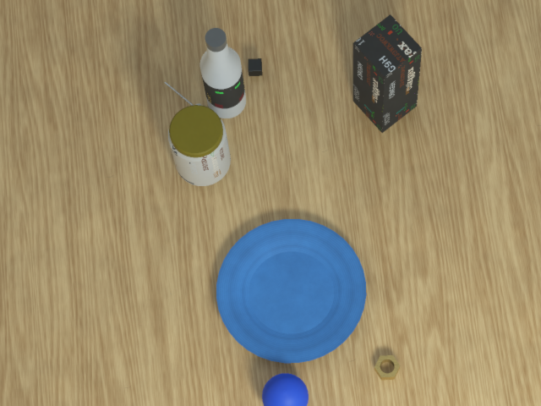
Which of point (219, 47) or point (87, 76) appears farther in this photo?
point (87, 76)

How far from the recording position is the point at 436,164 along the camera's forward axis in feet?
8.606

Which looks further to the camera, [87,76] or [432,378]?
[87,76]

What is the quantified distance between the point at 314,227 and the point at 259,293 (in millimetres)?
127

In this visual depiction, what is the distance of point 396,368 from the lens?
98.61 inches

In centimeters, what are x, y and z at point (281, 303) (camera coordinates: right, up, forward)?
(1.6, -14.8, 255.8)

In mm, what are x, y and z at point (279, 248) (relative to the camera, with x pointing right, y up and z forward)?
(13, -67, 2584)

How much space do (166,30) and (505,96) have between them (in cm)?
53.7

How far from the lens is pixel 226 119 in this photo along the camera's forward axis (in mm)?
2663

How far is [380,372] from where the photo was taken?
2.504 m

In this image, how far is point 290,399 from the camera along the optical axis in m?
2.449

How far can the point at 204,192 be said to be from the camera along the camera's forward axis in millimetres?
2625

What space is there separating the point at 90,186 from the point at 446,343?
0.588m

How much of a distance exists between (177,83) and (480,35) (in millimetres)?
475

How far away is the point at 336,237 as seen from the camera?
2575 mm

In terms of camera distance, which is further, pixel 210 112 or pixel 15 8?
pixel 15 8

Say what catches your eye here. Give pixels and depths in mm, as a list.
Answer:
- ball (285,391): 2450 mm
- nut (390,360): 2511 mm

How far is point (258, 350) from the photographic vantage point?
2.524m
